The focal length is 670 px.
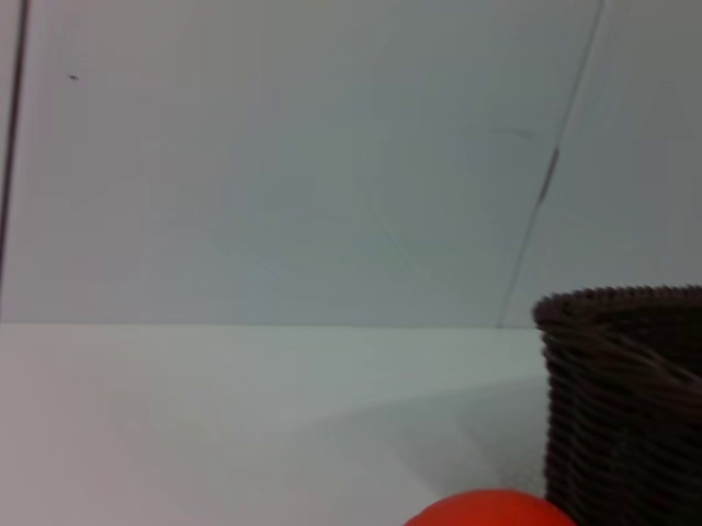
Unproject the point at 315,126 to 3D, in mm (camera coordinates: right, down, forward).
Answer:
(-19, -93, 447)

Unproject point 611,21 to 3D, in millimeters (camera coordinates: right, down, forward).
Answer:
(196, -179, 494)

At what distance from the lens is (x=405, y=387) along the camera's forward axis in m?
0.474

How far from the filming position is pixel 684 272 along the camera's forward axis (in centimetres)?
64.1

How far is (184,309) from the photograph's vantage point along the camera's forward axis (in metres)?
0.472

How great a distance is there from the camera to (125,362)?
42.7 cm

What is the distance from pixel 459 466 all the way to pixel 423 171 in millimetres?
211

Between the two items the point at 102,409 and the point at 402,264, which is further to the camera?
the point at 402,264

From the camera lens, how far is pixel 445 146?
0.490 meters

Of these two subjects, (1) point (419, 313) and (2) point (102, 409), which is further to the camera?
(1) point (419, 313)

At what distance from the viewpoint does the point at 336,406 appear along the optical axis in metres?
0.433

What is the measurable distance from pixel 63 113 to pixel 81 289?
0.116m

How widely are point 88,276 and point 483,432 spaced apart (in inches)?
10.95

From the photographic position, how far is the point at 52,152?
0.395 meters

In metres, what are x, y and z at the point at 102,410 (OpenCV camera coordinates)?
(-0.135, 0.081, 0.378)

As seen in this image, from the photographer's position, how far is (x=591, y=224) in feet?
1.883

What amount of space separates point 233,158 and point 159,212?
0.059 m

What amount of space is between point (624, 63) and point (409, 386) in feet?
0.969

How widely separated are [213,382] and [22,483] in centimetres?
13.3

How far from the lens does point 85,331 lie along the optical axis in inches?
17.63
